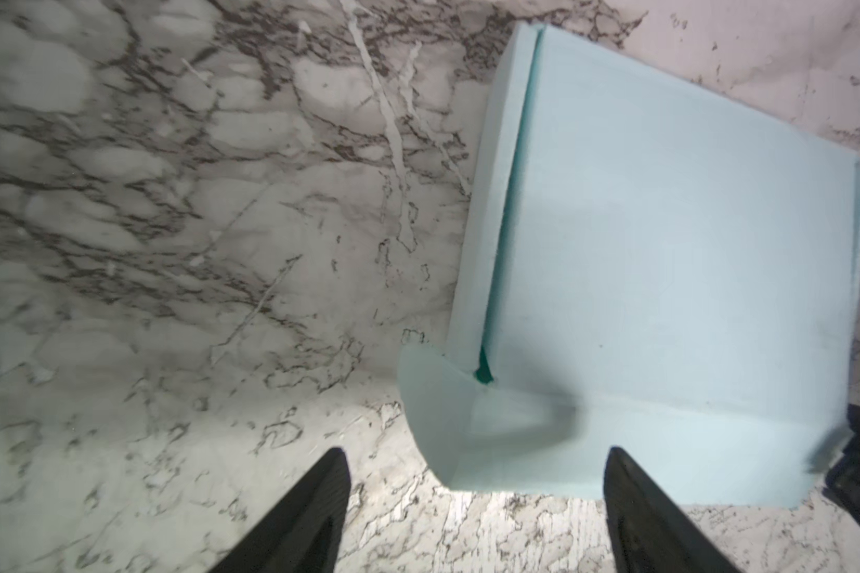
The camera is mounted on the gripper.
(1) What tool-frame translation puts the tip on the paper box seen at (662, 230)? (Unit: centimeters)
Solution: 6 centimetres right, 5 centimetres up, 5 centimetres forward.
